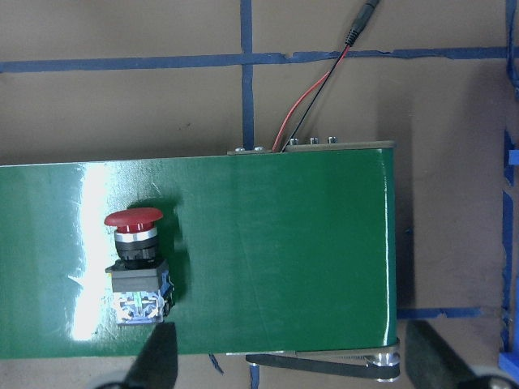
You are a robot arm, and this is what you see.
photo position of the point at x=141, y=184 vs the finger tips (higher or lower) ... higher
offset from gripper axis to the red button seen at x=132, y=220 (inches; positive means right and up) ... -4.1, 1.0
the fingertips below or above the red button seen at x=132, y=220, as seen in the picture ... below
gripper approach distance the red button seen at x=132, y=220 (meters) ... 0.113
